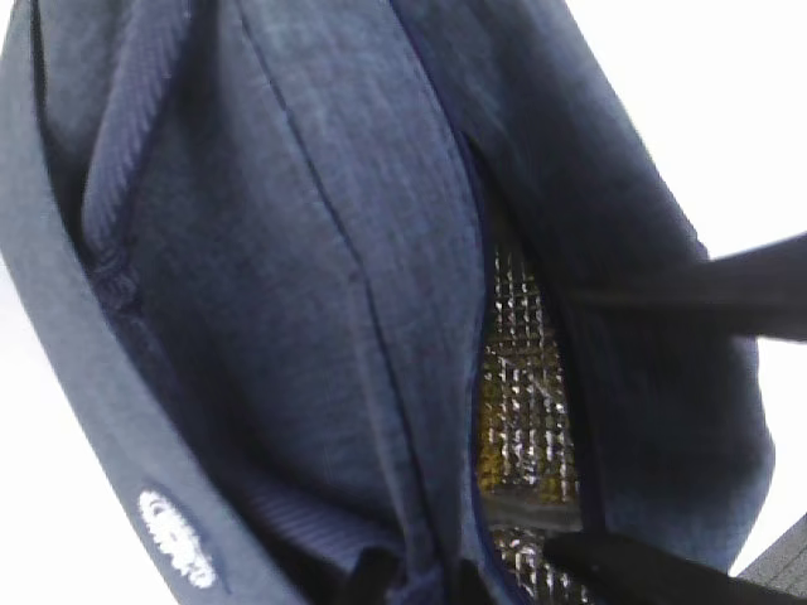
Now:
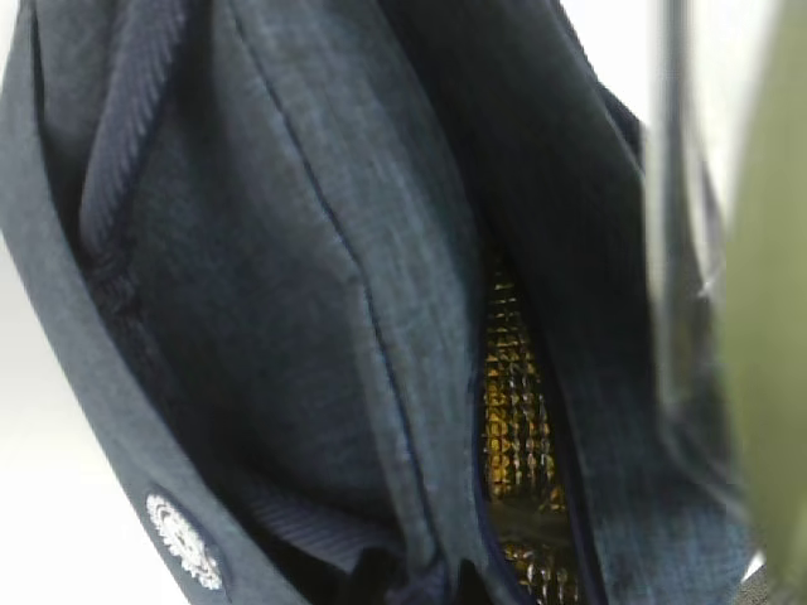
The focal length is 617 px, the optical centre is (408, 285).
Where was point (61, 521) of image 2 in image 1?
[56, 519]
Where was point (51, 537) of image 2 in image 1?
[46, 535]
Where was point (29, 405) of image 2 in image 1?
[26, 402]
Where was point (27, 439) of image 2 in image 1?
[23, 436]
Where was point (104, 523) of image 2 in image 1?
[99, 522]
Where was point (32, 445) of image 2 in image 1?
[28, 443]
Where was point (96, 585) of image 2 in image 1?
[91, 584]
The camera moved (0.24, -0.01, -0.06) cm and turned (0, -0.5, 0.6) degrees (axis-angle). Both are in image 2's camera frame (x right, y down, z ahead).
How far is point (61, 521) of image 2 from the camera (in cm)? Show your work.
In image 1: (56, 519)
Lens distortion: small
Corrected for the turn = (56, 519) rotated by (0, 0.5, -0.6) degrees = (66, 521)
Shift in x = 66 - 61 = 5 px, too small to triangulate
Depth ≈ 25.6 cm
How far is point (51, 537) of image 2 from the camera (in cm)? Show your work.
In image 1: (46, 535)
Lens distortion: small
Corrected for the turn = (46, 535) rotated by (0, 0.5, -0.6) degrees = (56, 537)
Shift in x = 56 - 51 = 5 px, too small to triangulate
Depth ≈ 25.5 cm
